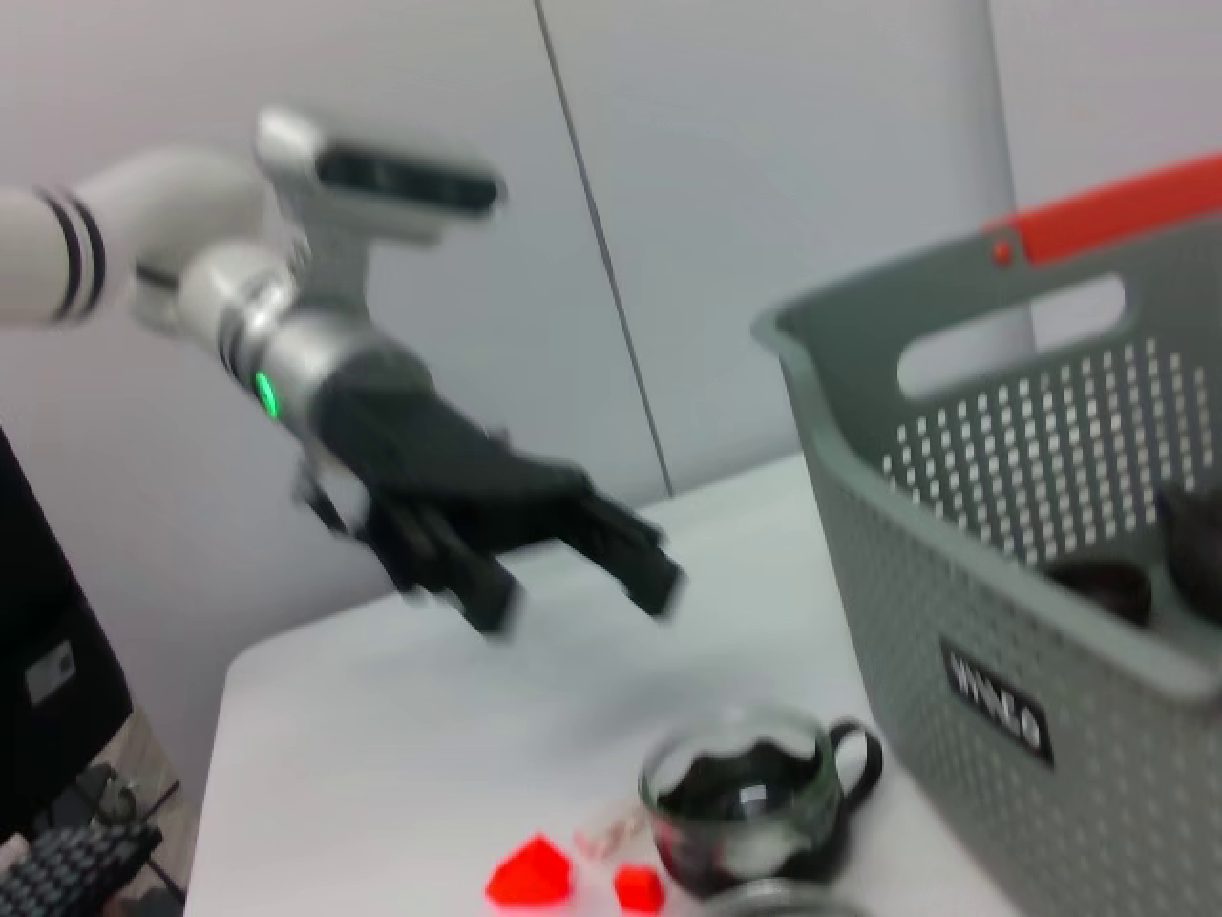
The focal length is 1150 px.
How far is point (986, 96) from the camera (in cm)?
75.8
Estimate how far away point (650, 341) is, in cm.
77.6
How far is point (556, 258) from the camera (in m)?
0.743
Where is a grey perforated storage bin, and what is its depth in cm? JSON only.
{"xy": [1058, 726], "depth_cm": 32.3}
